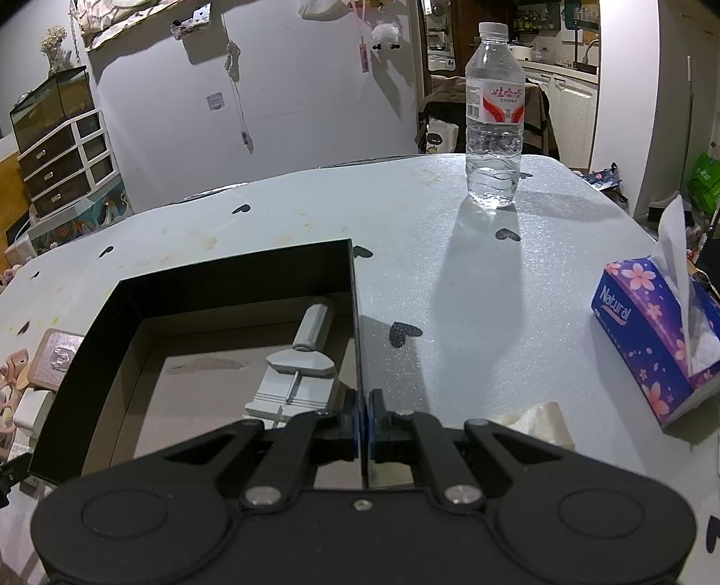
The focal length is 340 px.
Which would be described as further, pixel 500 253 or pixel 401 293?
pixel 500 253

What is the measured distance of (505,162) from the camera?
0.341m

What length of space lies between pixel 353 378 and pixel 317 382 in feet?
0.090

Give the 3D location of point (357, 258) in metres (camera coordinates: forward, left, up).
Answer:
(0.324, 0.002, 0.033)

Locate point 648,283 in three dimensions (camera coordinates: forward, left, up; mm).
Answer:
(173, -199, 10)

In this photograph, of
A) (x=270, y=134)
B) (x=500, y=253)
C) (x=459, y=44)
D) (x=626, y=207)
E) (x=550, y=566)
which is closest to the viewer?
(x=550, y=566)

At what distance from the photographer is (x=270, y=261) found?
228 mm

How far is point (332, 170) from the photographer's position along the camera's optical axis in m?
0.515

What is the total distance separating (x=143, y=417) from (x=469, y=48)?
337.3 centimetres

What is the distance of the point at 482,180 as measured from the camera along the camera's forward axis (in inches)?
14.40

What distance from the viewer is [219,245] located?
0.382 meters

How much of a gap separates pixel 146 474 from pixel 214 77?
1190 mm

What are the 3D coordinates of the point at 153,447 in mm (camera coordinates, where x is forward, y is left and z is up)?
(184, 142, -103)

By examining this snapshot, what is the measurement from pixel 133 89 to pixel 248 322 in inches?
46.10

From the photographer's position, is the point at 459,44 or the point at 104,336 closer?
the point at 104,336

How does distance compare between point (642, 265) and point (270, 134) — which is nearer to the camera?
point (642, 265)

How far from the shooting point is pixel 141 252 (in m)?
0.411

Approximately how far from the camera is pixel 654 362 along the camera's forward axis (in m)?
0.154

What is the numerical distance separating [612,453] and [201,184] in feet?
4.264

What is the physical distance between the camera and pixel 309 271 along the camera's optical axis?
23.4cm

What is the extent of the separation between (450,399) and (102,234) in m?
0.656

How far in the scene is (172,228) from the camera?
0.449 metres

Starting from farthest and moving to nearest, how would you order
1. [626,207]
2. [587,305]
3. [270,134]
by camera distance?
[626,207], [270,134], [587,305]
